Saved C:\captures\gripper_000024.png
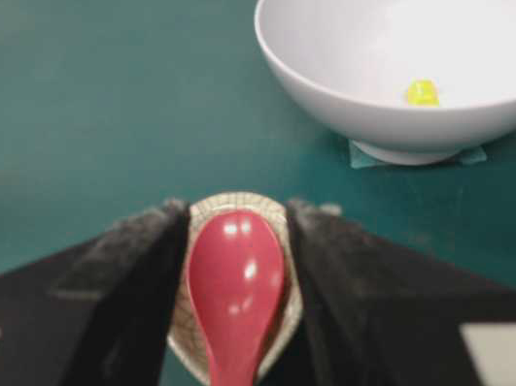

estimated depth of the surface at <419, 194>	29 centimeters
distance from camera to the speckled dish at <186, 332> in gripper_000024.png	23 centimeters
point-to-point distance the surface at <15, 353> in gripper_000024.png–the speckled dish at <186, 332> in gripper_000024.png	16 centimeters
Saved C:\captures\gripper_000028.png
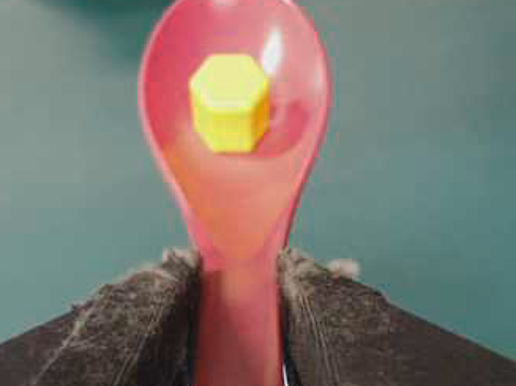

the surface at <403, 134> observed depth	50 centimeters
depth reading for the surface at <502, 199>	47 centimeters
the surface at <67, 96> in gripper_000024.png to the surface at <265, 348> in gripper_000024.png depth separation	16 centimeters
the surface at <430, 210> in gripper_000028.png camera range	47 centimeters
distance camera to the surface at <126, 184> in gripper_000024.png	31 centimeters
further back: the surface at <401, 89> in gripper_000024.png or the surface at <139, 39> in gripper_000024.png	The surface at <139, 39> in gripper_000024.png
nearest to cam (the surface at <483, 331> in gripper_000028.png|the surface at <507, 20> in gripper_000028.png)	The surface at <483, 331> in gripper_000028.png
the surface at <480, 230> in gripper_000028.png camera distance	46 centimeters
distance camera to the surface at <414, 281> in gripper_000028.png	44 centimeters
